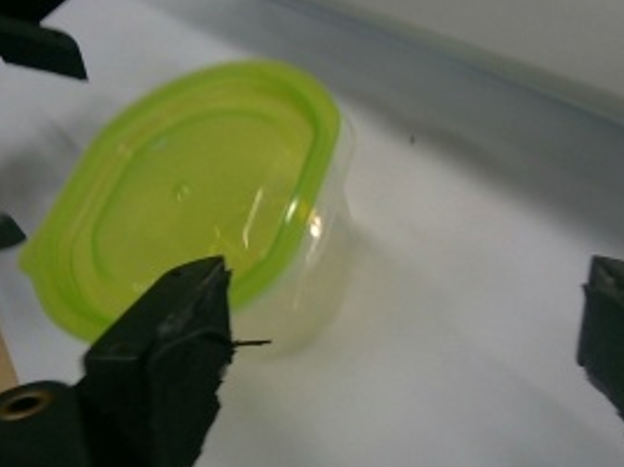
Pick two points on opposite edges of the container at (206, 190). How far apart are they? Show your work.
Actual span ~ 10.5 cm
Edges: (61, 190), (350, 218)
Span in pixels = sqrt((350 - 61)**2 + (218 - 190)**2) = 290 px
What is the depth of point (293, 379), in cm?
18.3
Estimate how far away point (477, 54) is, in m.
0.21
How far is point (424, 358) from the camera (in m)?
0.17
